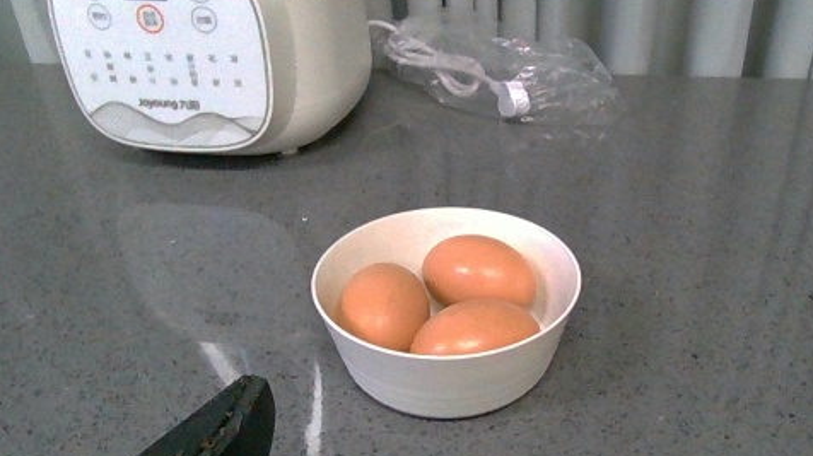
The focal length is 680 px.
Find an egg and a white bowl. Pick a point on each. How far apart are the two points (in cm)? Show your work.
Egg: pixel (472, 327), depth: about 27.6 cm
White bowl: pixel (475, 383), depth: about 26.8 cm
Difference across the image: about 2.1 cm
Depth difference = 27.6 - 26.8 = 0.8 cm
Distance = sqrt(difference across the image^2 + depth difference^2) = sqrt(2.1^2 + 0.8^2) = 2.2 cm
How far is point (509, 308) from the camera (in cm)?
29.0
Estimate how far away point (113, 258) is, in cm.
40.1
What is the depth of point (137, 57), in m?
0.452
